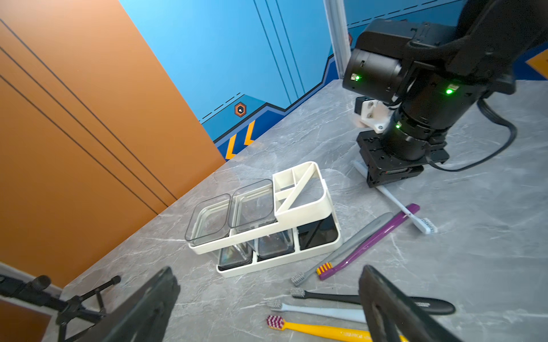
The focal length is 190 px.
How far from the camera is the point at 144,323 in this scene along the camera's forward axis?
0.071 metres

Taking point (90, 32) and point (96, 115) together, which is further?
point (96, 115)

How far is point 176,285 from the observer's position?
94mm

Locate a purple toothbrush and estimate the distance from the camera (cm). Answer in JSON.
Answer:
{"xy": [370, 238], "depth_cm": 28.5}

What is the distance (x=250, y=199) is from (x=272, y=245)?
0.270ft

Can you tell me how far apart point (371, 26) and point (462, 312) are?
0.297 metres

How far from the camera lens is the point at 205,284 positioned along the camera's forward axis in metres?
0.360

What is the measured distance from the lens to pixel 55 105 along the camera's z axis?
43.5 cm

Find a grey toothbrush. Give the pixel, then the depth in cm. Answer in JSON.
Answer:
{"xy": [347, 246], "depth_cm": 29.4}

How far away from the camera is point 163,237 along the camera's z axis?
515mm

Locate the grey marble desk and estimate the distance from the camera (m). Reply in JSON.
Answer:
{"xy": [489, 237], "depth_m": 0.236}

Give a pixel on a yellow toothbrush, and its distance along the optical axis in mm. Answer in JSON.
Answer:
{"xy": [311, 328], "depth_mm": 243}

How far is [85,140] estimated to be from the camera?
482 mm

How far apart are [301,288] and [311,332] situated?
5.1 centimetres

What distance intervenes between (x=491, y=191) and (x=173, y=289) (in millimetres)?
402

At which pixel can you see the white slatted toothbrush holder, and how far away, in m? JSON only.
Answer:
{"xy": [300, 211], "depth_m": 0.247}

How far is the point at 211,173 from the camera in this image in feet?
2.219

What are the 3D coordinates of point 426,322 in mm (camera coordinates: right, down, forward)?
(51, 47, 62)

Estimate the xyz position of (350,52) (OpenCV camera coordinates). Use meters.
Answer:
(0.321, -0.420, 0.745)

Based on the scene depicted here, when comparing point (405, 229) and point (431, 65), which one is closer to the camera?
point (431, 65)

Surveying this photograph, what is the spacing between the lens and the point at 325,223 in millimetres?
324

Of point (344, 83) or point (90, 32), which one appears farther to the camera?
point (90, 32)

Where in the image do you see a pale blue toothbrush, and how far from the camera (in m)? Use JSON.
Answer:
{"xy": [320, 310], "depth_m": 0.252}
